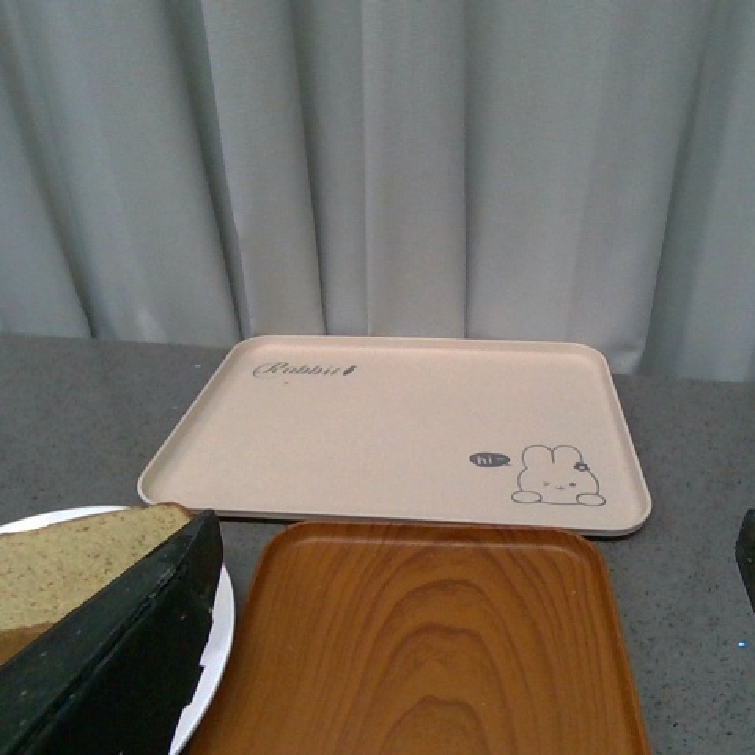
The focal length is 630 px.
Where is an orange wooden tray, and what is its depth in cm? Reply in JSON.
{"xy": [389, 637], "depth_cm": 36.5}
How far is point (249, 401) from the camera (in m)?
0.583
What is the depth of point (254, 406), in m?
0.576
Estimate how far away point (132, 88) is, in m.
0.548
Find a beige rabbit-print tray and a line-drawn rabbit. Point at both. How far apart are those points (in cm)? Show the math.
Beige rabbit-print tray: pixel (309, 425), depth ≈ 55.1 cm
Line-drawn rabbit: pixel (557, 475), depth ≈ 48.6 cm
Offset across the image ≈ 20.7 cm
Depth offset = 55.1 − 48.6 = 6.5 cm
Straight-line distance = √(offset across the image² + depth offset²) = √(20.7² + 6.5²) = 21.7 cm
